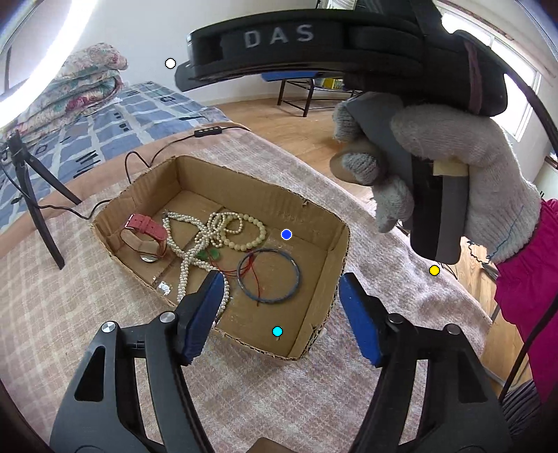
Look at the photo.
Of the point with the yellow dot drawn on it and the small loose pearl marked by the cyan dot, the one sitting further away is the point with the yellow dot drawn on it.
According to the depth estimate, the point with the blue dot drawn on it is two hundred eighty millimetres from the camera.
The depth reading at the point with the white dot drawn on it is one thousand thirty-seven millimetres.
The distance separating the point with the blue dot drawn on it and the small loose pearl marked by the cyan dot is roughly one hundred twenty-seven millimetres.
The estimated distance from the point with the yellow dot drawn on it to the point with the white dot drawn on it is one thousand seven hundred six millimetres.
